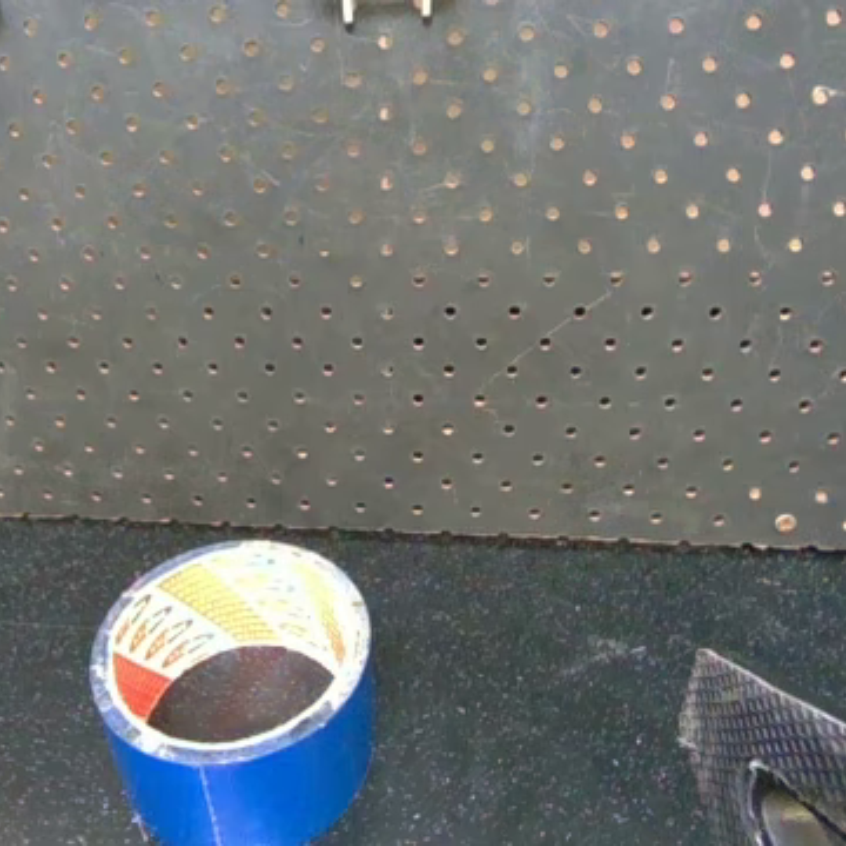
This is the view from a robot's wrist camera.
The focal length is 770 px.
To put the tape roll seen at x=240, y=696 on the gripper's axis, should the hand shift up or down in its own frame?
down
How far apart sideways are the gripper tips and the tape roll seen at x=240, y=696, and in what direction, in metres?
0.033 to the left
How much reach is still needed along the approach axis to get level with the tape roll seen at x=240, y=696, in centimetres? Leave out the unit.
12.5
